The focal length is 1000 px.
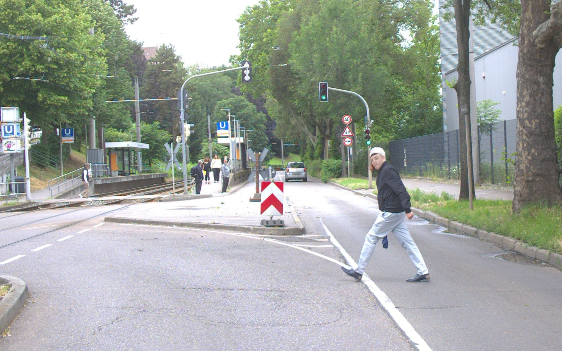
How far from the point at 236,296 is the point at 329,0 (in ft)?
192

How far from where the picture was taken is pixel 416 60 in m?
74.0

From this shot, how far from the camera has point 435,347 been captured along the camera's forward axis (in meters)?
8.45

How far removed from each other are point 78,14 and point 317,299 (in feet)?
173

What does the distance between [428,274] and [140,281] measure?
145 inches

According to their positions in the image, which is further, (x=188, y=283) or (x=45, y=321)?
(x=188, y=283)

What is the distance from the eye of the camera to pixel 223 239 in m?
19.8

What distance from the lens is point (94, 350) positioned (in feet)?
26.4

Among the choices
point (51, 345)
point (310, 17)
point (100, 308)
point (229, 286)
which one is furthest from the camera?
point (310, 17)

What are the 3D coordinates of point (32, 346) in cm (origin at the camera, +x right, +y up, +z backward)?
(-202, -142, -823)

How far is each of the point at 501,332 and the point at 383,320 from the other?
1.19 meters

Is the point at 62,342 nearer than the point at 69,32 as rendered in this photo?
Yes

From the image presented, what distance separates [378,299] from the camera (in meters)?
11.2

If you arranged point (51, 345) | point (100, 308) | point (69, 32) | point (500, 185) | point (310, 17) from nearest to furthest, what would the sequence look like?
point (51, 345) < point (100, 308) < point (500, 185) < point (69, 32) < point (310, 17)

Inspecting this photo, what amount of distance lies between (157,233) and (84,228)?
355 cm

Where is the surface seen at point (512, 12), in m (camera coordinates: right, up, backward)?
(6.13, 4.16, -26.39)

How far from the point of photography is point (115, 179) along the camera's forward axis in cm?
6548

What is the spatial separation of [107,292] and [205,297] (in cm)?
130

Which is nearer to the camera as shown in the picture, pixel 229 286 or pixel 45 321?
pixel 45 321

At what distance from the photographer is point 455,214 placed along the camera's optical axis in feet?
82.9

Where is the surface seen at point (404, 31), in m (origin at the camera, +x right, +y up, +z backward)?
(9.02, 10.08, -72.45)

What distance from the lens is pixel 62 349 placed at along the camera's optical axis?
836 centimetres

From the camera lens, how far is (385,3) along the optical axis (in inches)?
2864
